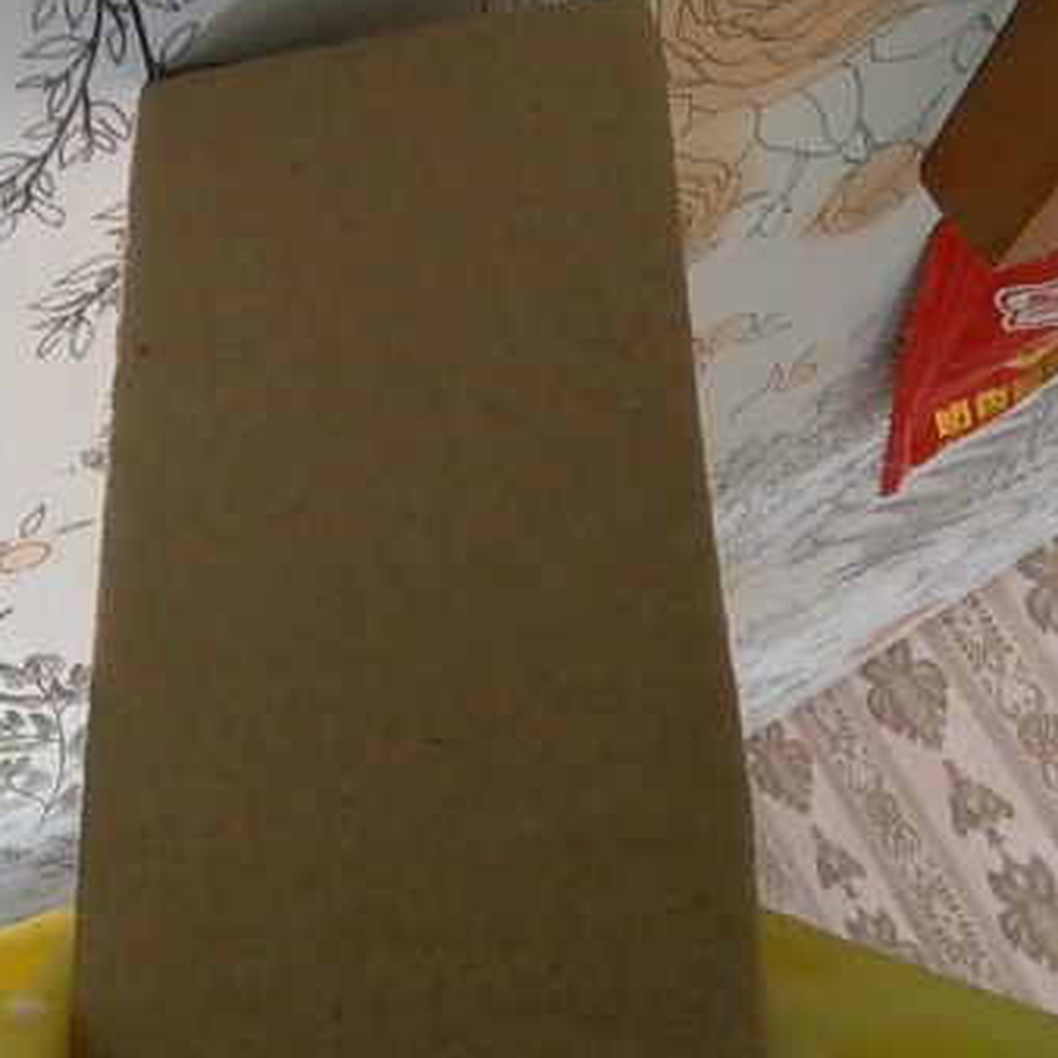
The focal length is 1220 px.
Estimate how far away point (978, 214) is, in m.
0.16
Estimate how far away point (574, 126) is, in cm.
8.4
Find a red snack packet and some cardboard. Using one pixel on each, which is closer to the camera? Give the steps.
Red snack packet: pixel (996, 333), depth ≈ 20.5 cm
Cardboard: pixel (417, 996), depth ≈ 6.9 cm
Compare the depths: 6.9 < 20.5
Answer: cardboard
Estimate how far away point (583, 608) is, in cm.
7.4
